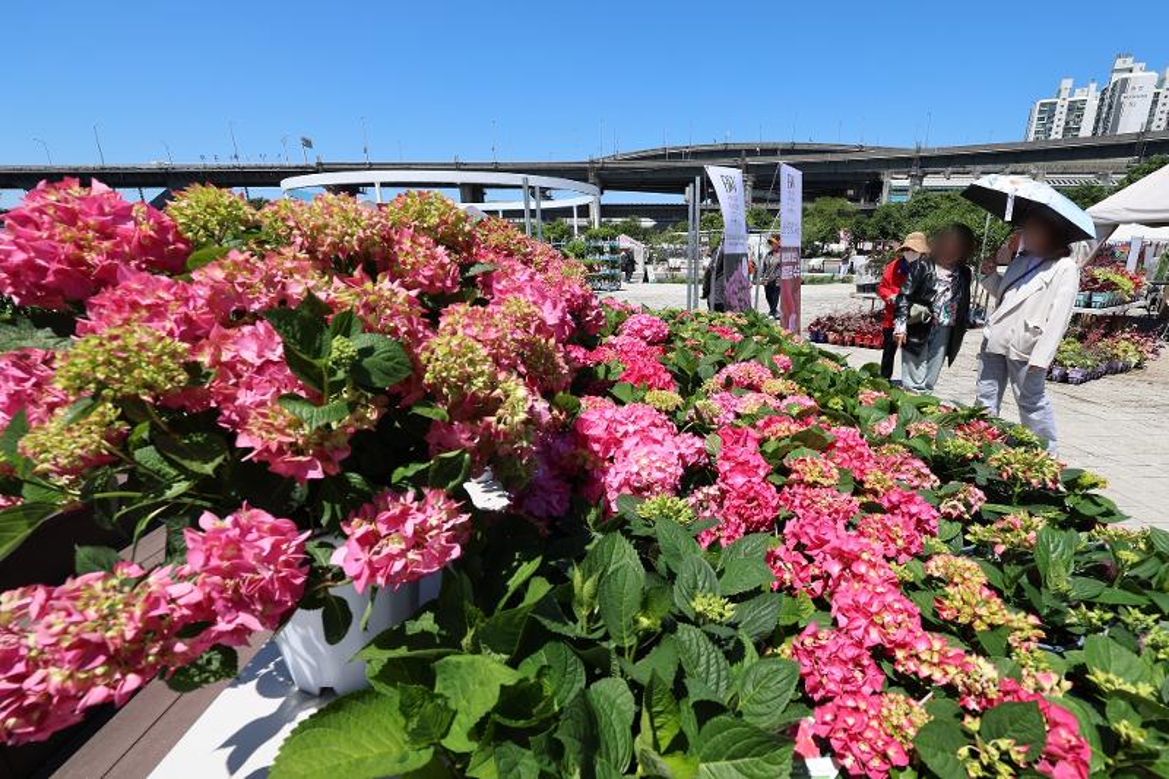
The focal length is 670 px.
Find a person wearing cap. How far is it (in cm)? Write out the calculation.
Position in the image: (1026, 320)
Edges: (1020, 420), (1041, 212)
Span in pixels = √((1041 − 1020)² + (420 − 212)²) = 209 px
True span ≈ 126.6 cm
Distance = focal length × true span / span in pixels = 670 × 126.6 / 209 = 405.8 cm
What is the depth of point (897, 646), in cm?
147.6
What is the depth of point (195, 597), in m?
1.13
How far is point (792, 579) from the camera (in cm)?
165.3
